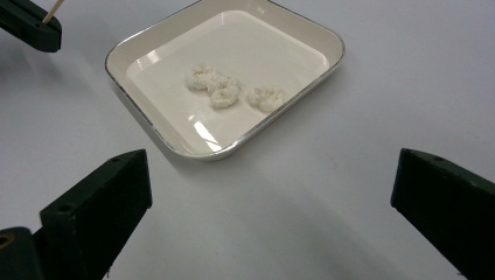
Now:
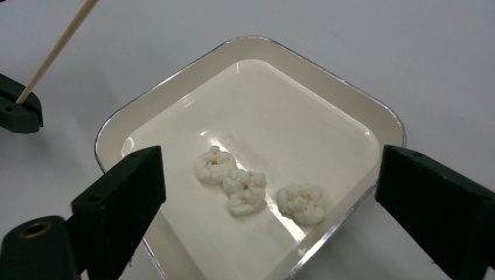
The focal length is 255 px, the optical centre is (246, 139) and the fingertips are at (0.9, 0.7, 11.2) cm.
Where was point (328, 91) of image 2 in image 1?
[291, 27]
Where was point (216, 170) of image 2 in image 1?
[202, 77]
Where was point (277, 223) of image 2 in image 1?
[246, 112]
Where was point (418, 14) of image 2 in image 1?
out of view
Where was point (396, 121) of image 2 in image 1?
[338, 40]
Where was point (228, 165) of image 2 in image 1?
[211, 74]
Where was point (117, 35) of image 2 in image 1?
out of view
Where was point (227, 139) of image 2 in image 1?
[211, 63]
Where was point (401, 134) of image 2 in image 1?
[341, 48]
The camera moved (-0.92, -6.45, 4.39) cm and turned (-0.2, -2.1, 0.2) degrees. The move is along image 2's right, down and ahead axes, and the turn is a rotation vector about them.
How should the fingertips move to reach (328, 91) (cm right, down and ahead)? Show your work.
Same point in image 1: (291, 27)
Lens distortion: small
With the camera's turn undone = (291, 27) rotated by (0.2, 2.1, -0.2) degrees = (300, 25)
Shift in y = 25 - 91 = -66 px
Pixels from centre = 25 - 139 = -114 px
Depth = (focal length * move down - pixels from centre * move ahead) / shift = (255 * (-6.45) - (-114) * 4.39) / (-66) = (-1644.75 - (-500.46)) / (-66) = -1144.29 / (-66) = 17.3 cm
Right of the camera = (x - centre x) * depth / focal length = (328 - 246) * 17.3 / 255 = 5.6 cm
Down from the camera = (y - centre y) * depth / focal length = (91 - 139) * 17.3 / 255 = -3.3 cm
From the fingertips = (right, down, depth) - fingertips = (5.6, -3.3, 17.3) - (0.9, 0.7, 11.2) = (4.7, -4.0, 6.1) cm
Is that point where the fingertips would close? no
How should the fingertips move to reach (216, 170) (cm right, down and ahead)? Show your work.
Same point in image 1: (202, 77)
Lens distortion: small
With the camera's turn undone = (202, 77) rotated by (0.2, 2.1, -0.2) degrees = (211, 77)
Shift in y = 77 - 170 = -93 px
Pixels from centre = 77 - 139 = -62 px
Depth = (focal length * move down - pixels from centre * move ahead) / shift = (255 * (-6.45) - (-62) * 4.39) / (-93) = (-1644.75 - (-272.18)) / (-93) = -1372.57 / (-93) = 14.8 cm
Right of the camera = (x - centre x) * depth / focal length = (216 - 246) * 14.8 / 255 = -1.7 cm
Down from the camera = (y - centre y) * depth / focal length = (170 - 139) * 14.8 / 255 = 1.8 cm
From the fingertips = (right, down, depth) - fingertips = (-1.7, 1.8, 14.8) - (0.9, 0.7, 11.2) = (-2.6, 1.1, 3.6) cm
Is that point where the fingertips would close? no
